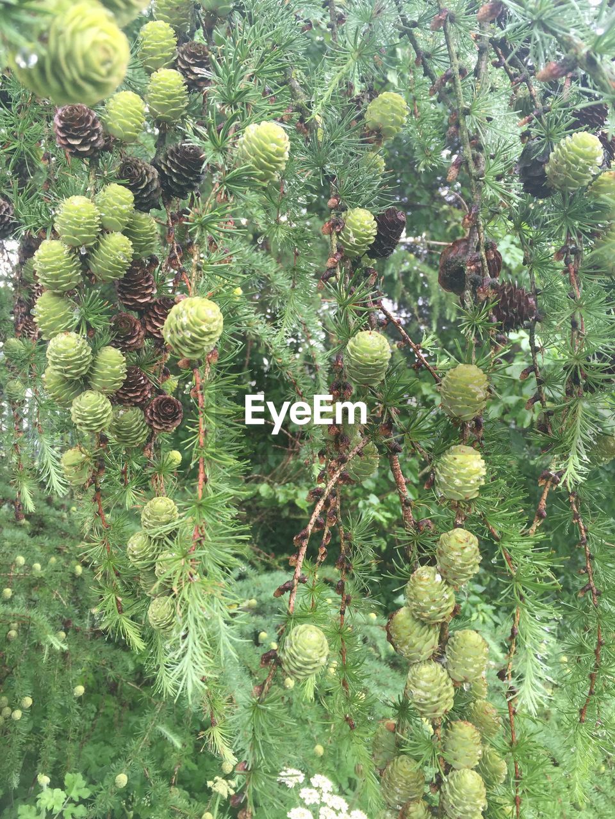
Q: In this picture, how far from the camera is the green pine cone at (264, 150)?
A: 0.312 metres
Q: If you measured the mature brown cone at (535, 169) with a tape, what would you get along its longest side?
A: 0.032 metres
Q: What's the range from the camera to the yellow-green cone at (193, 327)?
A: 0.289 metres
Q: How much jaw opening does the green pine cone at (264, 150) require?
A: 0.027 metres
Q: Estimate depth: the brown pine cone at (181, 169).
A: 0.347 metres
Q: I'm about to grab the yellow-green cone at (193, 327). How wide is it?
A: 0.026 metres
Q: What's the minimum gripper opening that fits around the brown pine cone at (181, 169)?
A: 0.024 metres
